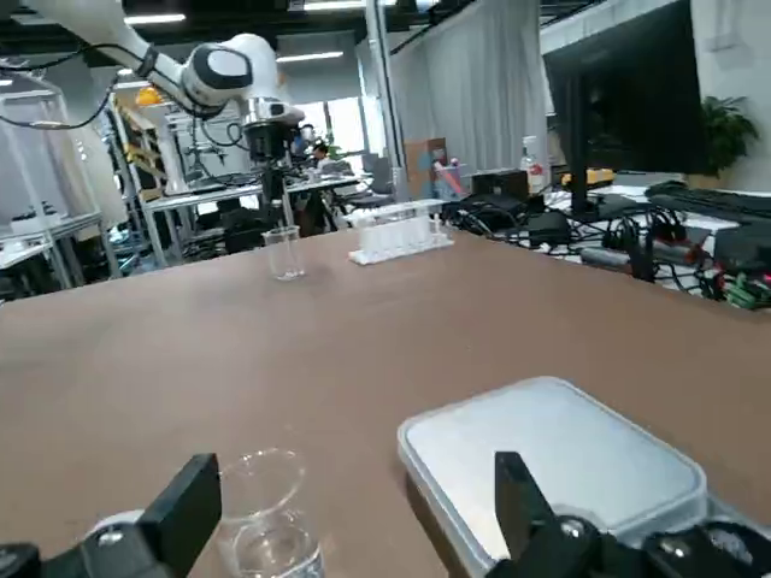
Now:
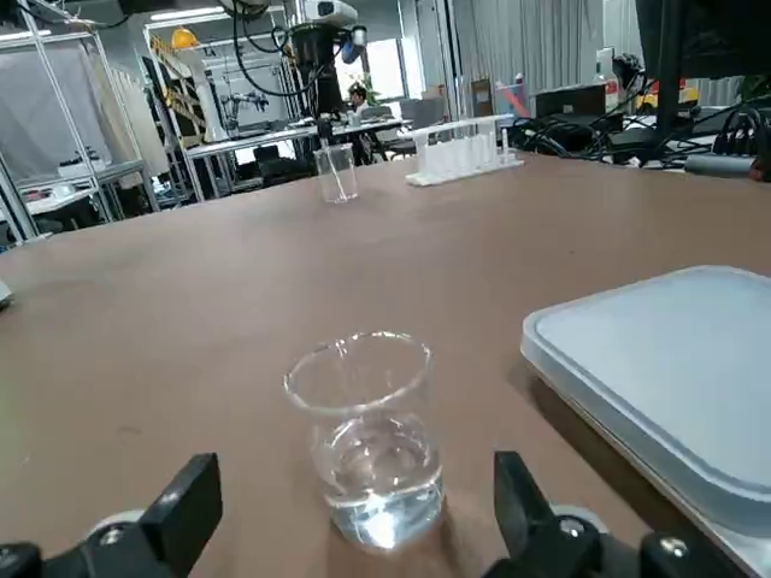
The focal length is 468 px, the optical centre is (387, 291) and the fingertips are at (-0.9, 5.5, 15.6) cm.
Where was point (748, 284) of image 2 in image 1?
[567, 398]
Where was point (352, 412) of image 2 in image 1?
[246, 520]
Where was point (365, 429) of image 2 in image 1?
[266, 523]
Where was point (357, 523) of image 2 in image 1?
out of view
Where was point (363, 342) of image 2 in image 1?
[263, 459]
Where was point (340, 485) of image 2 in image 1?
[243, 571]
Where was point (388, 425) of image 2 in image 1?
[283, 519]
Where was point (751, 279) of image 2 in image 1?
[570, 393]
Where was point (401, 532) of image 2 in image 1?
out of view
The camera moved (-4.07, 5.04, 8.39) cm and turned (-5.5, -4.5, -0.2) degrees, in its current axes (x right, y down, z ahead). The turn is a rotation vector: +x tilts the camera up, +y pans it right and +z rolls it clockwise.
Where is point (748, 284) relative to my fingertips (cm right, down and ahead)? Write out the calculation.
In image 1: (567, 398)
Lens distortion: small
Without the rotation = (567, 398) rotated by (5.5, 4.5, 0.2) degrees = (607, 355)
Disparity in x = 607 - 748 = -141 px
Pixels from centre = 607 - 387 = 220 px
Depth = (focal length * move right - pixels from centre * move ahead) / disparity = (468 * (-4.07) - 220 * 8.39) / (-141) = (-1904.76 - 1845.8) / (-141) = -3750.56 / (-141) = 26.6 cm
Right of the camera ≈ 20.8 cm
Down from the camera ≈ -0.4 cm
From the fingertips = (right, down, depth) - fingertips = (20.8, -0.4, 26.6) - (-0.9, 5.5, 15.6) = (21.7, -5.9, 11.0) cm
Between the fingers? no
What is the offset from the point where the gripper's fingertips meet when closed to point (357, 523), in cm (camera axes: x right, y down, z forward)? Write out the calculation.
In image 1: out of view, so can't triangulate
Depth by eye ≈ 18.3 cm
Right of the camera = (x - centre x) * depth / focal length = (357 - 387) * 18.3 / 468 = -1.2 cm
Down from the camera = (y - centre y) * depth / focal length = (523 - 291) * 18.3 / 468 = 9.1 cm
From the fingertips = (right, down, depth) - fingertips = (-1.2, 9.1, 18.3) - (-0.9, 5.5, 15.6) = (-0.3, 3.6, 2.7) cm
Between the fingers? no
